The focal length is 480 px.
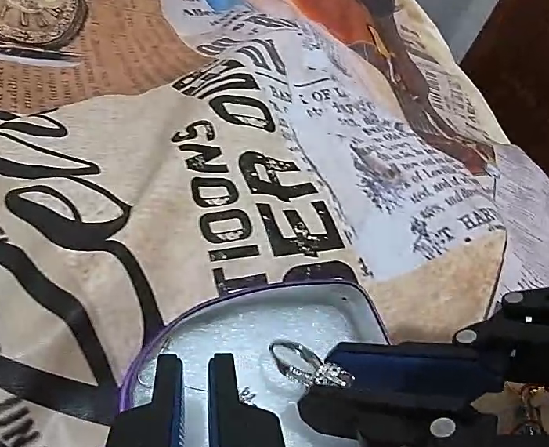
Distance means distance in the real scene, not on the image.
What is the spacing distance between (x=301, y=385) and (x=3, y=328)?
10.3 centimetres

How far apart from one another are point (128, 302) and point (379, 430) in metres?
0.098

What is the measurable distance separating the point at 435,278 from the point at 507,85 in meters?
2.006

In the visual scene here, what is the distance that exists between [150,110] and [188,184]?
0.113 meters

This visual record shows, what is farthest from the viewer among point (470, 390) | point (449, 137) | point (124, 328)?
point (449, 137)

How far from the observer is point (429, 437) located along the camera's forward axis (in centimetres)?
10.9

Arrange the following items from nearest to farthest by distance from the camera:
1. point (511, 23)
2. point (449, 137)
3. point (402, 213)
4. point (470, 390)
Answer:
point (470, 390) < point (402, 213) < point (449, 137) < point (511, 23)

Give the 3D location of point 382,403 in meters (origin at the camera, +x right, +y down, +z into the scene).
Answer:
(0.032, 0.050, 0.127)

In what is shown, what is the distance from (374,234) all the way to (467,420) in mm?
141

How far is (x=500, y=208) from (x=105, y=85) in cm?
30.9

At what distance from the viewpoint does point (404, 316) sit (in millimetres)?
220

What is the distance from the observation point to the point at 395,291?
0.229 metres

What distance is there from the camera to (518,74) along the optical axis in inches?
71.60

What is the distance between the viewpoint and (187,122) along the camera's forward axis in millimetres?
243

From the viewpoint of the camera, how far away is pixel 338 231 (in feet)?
0.776

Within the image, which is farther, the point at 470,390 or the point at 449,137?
the point at 449,137

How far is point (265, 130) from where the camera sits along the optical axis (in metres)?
0.261

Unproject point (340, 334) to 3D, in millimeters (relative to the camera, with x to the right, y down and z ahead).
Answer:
(25, 41, 178)

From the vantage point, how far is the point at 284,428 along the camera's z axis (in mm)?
150

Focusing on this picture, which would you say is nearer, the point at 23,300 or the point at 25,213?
the point at 23,300

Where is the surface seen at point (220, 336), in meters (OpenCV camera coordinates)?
(-0.018, 0.039, 0.162)

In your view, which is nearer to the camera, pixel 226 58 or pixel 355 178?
pixel 355 178

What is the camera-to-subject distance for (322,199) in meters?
0.244
